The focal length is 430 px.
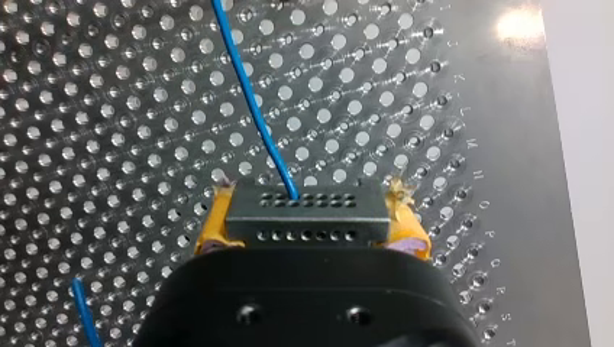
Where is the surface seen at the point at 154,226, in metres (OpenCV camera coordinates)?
(-0.108, 0.034, 0.310)

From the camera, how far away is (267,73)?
0.272m

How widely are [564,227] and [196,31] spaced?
0.260 metres

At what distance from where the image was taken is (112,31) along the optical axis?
280mm

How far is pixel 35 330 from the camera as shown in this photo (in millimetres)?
348

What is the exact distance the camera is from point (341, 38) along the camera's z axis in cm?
26.1

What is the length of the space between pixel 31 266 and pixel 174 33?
21.2cm

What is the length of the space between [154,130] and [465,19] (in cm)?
20.7

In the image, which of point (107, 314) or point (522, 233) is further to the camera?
point (107, 314)

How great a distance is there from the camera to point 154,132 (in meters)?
0.292

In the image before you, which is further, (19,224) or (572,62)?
(19,224)

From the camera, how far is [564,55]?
9.80 inches

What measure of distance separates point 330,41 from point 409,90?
0.184 feet

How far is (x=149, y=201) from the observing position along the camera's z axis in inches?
12.03

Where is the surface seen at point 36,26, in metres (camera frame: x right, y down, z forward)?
(-0.177, -0.100, 0.286)

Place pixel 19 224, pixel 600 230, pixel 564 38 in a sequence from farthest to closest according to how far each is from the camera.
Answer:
1. pixel 19 224
2. pixel 600 230
3. pixel 564 38

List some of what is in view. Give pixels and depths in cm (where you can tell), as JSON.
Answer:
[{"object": "perforated table", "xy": [109, 87], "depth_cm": 28.9}, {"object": "cable", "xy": [252, 109]}, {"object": "connector", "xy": [304, 214]}]

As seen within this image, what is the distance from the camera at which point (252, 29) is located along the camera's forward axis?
267mm
